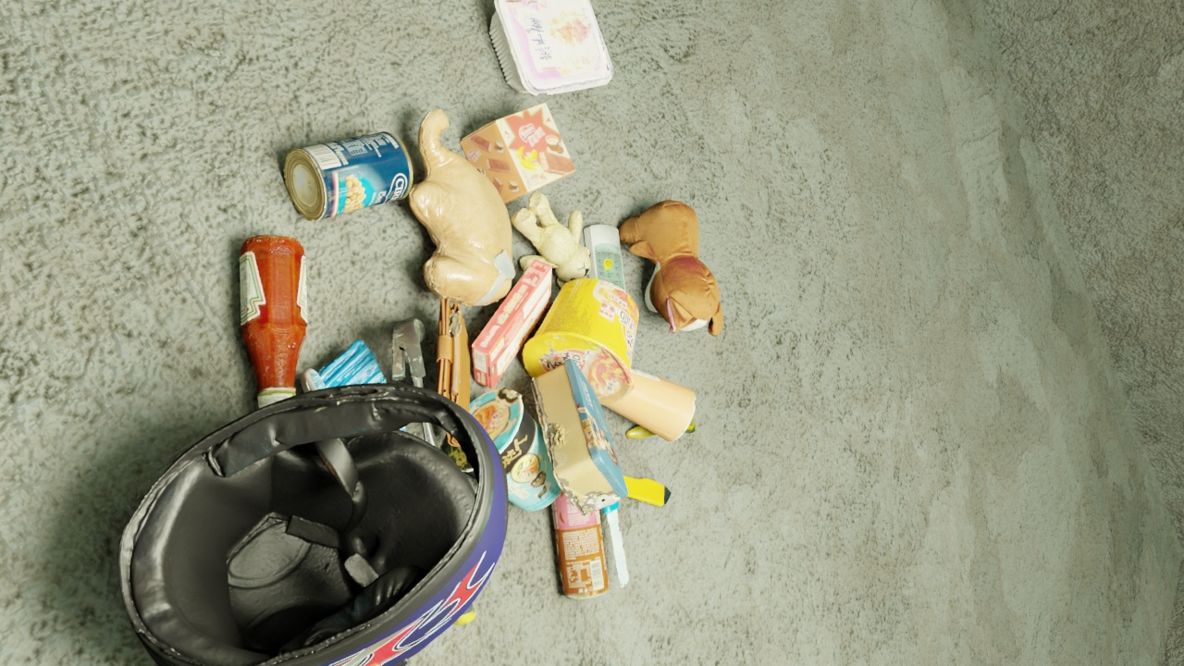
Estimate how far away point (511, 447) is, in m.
0.915
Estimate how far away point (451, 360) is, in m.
0.904
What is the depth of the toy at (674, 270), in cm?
119.9
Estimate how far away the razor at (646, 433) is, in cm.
120.1
